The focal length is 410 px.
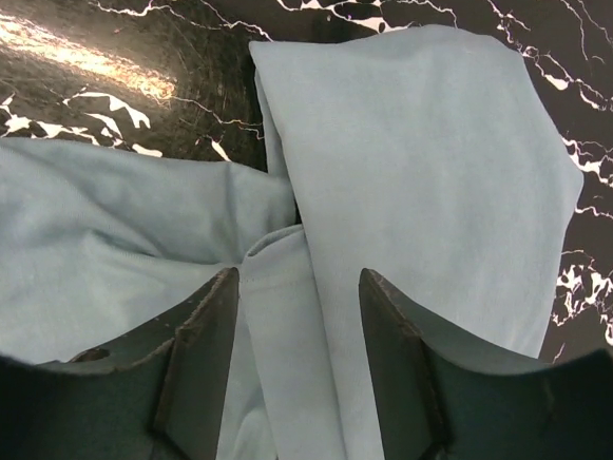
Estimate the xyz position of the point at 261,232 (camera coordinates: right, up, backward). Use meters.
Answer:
(-0.025, -0.001, -0.223)

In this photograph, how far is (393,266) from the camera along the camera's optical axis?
0.674 ft

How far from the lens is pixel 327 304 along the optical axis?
19.8 cm

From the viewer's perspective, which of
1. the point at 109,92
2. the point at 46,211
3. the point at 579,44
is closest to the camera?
the point at 46,211

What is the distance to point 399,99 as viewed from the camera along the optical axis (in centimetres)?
21.1

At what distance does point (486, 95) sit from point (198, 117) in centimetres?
15.1

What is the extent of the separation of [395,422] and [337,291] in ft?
0.33

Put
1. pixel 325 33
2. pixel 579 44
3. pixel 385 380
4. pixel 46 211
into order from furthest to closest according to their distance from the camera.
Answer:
pixel 579 44 → pixel 325 33 → pixel 46 211 → pixel 385 380

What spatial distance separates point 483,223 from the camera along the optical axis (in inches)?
8.37

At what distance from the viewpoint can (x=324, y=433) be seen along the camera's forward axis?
0.22 metres

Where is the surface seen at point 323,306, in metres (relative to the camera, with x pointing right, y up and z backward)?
(0.008, -0.036, -0.198)

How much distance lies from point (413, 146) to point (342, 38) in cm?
9.1

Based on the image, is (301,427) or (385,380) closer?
(385,380)

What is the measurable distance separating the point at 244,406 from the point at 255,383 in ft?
0.05

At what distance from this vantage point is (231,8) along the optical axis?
0.733 ft

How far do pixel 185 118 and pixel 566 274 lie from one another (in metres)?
0.32

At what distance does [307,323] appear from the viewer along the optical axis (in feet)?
0.66

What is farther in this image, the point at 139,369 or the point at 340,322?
the point at 340,322

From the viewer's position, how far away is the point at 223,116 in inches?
8.83

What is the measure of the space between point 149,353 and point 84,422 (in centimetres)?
2.4

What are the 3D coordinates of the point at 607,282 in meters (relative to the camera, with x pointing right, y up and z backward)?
(0.263, -0.046, -0.361)

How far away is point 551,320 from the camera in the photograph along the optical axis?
1.096 feet

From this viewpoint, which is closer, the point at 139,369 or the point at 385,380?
the point at 139,369
